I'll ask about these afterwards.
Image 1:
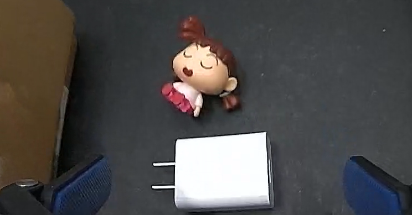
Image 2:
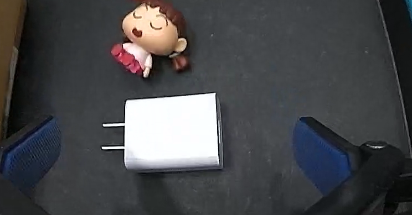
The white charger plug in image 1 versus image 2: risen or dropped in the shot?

dropped

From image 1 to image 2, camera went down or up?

down

